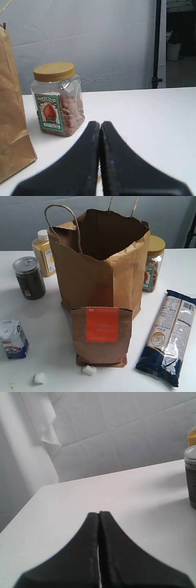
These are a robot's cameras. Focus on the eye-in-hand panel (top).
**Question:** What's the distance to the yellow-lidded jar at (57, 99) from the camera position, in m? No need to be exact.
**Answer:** 0.47 m

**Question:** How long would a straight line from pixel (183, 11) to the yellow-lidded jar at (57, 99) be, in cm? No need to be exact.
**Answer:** 333 cm

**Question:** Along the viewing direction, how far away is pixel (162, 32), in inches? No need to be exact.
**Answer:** 38 in

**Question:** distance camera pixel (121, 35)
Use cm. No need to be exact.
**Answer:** 96 cm

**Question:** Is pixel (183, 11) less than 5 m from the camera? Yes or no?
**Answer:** Yes

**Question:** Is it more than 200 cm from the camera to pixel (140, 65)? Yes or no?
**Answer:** No

